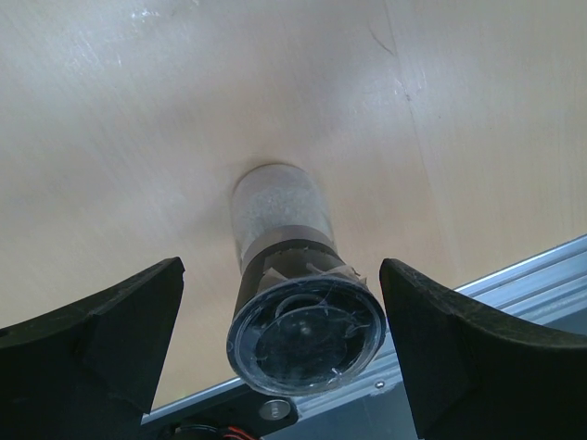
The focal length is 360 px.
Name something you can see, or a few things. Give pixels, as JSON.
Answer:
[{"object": "clear silver-lidded jar", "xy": [285, 221]}]

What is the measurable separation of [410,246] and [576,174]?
0.139 meters

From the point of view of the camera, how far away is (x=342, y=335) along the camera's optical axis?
139 millimetres

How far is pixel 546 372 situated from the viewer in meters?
0.051

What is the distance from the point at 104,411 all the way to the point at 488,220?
0.286 metres

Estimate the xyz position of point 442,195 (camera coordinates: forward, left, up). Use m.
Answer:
(0.269, -0.111, 0.018)

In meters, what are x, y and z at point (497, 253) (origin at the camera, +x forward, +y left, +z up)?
(0.303, -0.172, -0.028)

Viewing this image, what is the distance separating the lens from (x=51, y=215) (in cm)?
23.5

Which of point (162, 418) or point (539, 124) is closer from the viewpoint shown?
point (539, 124)

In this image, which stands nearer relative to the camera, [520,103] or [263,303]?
[263,303]

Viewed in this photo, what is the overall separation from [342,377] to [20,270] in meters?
0.234

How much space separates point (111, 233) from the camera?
0.246 m

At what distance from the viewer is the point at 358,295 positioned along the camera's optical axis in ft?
0.436

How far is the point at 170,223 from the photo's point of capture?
0.818 feet

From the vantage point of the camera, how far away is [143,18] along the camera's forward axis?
0.633ft

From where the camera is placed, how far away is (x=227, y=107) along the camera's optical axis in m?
0.220

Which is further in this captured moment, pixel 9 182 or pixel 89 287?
pixel 89 287

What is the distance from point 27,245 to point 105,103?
0.115m
